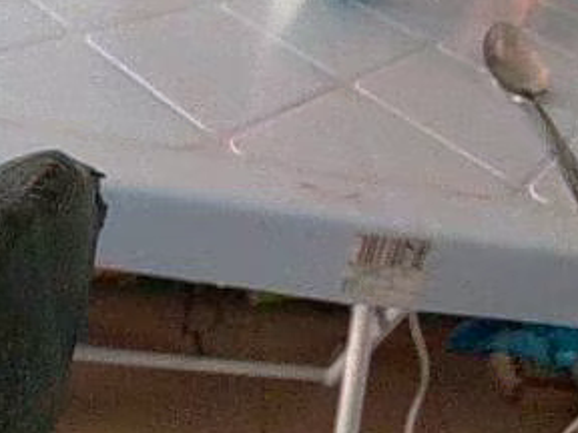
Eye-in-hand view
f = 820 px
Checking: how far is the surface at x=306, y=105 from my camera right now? 38.8 cm
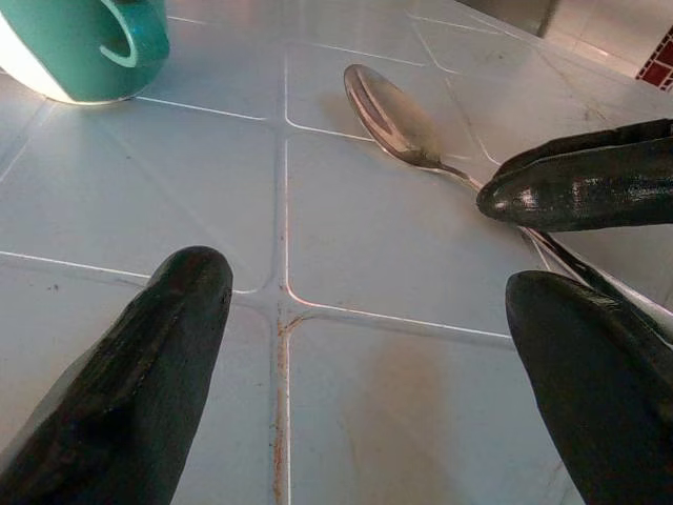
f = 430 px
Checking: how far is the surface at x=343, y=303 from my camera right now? 14.6 cm
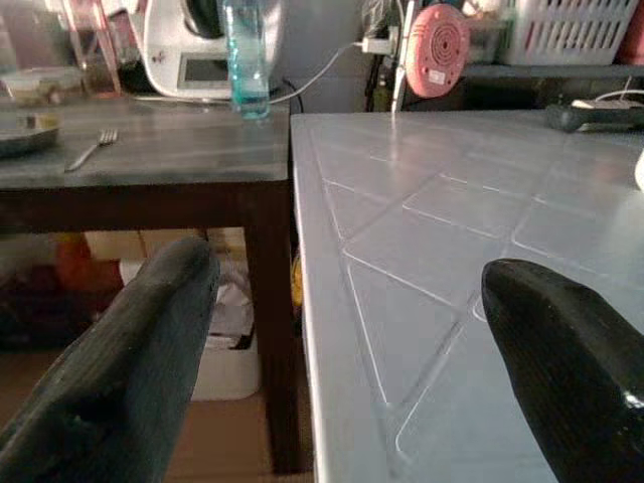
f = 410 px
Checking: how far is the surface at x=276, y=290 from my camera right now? 62.9 cm
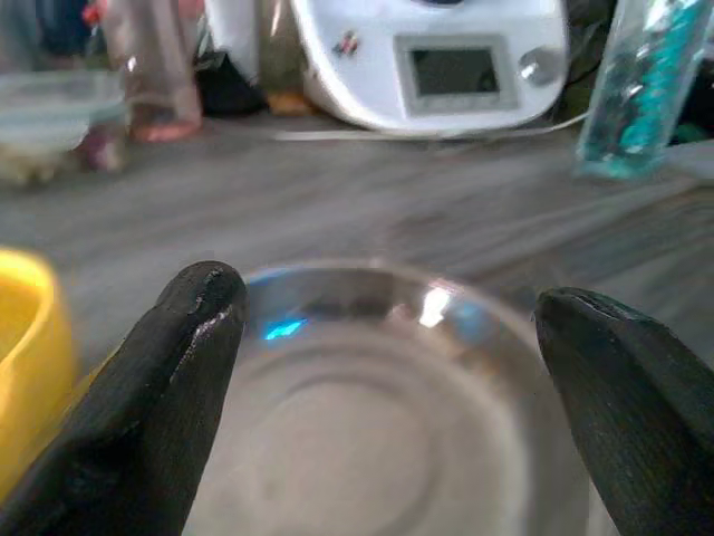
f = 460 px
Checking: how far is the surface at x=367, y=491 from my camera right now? 15.3 cm
